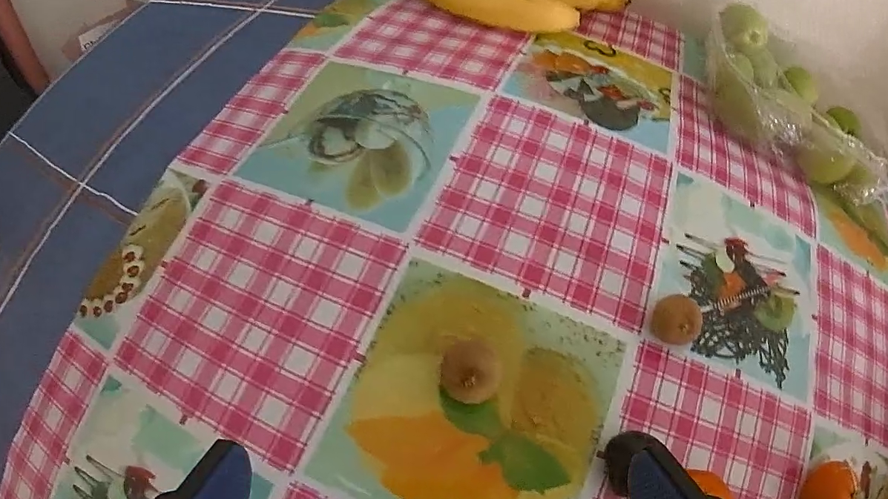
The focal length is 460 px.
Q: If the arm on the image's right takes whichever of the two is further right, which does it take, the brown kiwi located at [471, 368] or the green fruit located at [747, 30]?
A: the green fruit
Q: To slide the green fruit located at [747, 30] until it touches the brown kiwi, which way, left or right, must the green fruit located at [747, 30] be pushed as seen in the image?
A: left
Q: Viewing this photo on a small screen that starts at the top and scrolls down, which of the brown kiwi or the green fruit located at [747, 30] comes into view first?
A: the green fruit
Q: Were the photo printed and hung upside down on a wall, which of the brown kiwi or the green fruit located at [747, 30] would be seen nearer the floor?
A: the green fruit
